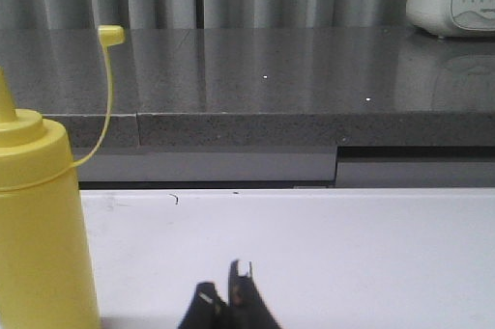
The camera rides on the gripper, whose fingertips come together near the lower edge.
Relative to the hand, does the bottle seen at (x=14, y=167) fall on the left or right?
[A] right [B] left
[B] left
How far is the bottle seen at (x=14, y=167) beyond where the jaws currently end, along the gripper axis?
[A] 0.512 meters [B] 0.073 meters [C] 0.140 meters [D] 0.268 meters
[C] 0.140 meters
